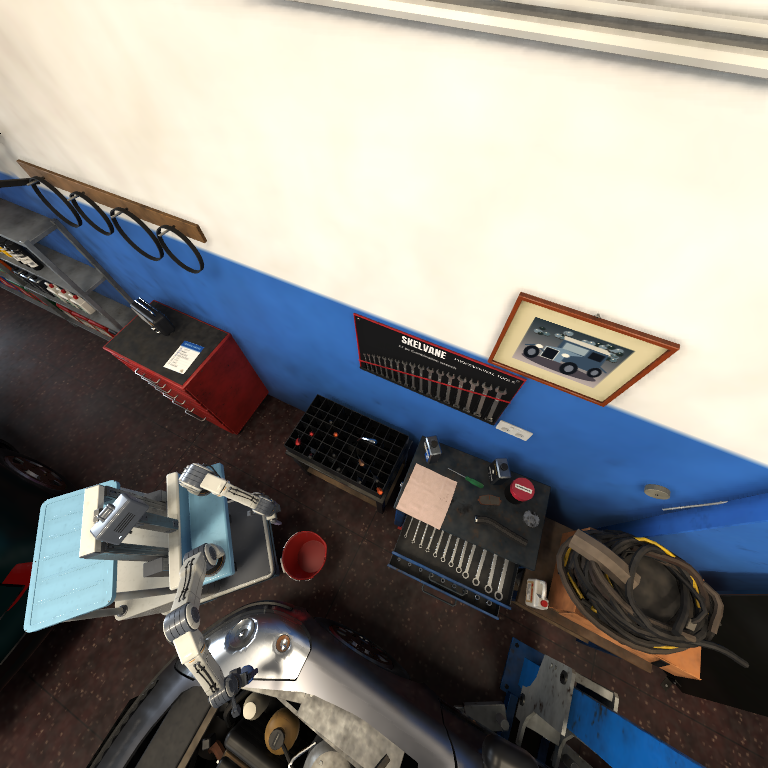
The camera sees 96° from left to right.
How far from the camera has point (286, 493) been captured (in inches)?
102.63

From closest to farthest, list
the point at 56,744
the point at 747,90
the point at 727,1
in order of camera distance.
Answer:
1. the point at 727,1
2. the point at 747,90
3. the point at 56,744

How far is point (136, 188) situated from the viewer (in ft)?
4.504

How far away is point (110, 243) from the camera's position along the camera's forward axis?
6.337 ft

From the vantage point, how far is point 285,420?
2.897 meters

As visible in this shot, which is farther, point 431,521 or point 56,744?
point 56,744

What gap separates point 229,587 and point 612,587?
2.064 m

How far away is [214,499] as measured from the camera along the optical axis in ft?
5.551

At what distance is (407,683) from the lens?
1588 millimetres

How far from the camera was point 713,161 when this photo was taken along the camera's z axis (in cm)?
55.6

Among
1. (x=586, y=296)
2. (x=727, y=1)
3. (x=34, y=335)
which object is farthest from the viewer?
(x=34, y=335)

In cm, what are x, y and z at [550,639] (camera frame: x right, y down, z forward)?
(105.2, 161.5, 215.9)

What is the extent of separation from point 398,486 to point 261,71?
94.91 inches

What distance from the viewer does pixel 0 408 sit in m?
2.977

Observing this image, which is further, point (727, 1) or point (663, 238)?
point (663, 238)

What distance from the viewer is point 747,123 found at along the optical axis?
0.508 metres

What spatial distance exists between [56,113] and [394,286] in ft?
4.489

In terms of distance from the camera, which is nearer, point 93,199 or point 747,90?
point 747,90

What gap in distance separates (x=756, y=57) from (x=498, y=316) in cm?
65.0

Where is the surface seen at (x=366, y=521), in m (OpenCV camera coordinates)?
(-0.128, 1.008, 2.505)

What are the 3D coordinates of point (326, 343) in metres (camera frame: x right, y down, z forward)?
(-0.288, -0.203, 1.710)

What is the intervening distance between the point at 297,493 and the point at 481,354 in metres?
1.953

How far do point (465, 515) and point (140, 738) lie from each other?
5.467 feet
